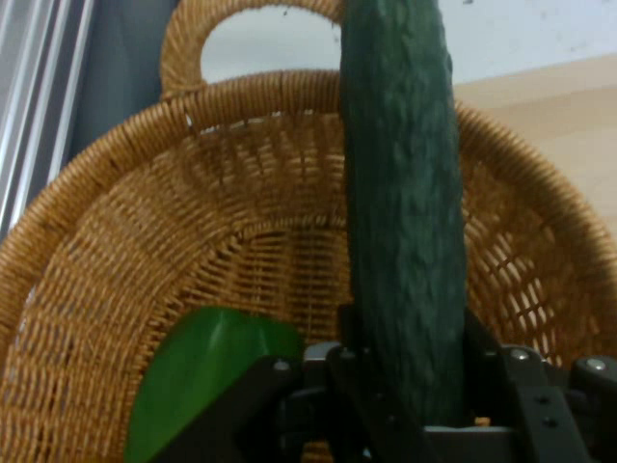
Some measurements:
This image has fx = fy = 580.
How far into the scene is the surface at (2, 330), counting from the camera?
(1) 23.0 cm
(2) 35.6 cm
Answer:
(1) 23.0 cm
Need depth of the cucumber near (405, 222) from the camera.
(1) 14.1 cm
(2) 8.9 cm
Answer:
(1) 14.1 cm
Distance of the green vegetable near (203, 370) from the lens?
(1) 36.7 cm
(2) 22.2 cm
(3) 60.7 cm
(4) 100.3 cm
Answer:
(2) 22.2 cm
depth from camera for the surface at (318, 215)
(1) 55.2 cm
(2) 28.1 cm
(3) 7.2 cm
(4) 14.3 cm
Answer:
(2) 28.1 cm
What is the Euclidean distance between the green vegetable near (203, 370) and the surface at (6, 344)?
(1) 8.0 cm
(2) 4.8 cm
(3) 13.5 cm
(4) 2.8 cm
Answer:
(1) 8.0 cm
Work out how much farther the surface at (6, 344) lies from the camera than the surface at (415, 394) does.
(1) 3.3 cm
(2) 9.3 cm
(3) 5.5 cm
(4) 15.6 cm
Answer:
(2) 9.3 cm
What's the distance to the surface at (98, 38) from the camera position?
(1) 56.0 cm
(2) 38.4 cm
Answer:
(2) 38.4 cm
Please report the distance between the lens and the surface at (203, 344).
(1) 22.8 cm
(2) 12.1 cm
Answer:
(1) 22.8 cm
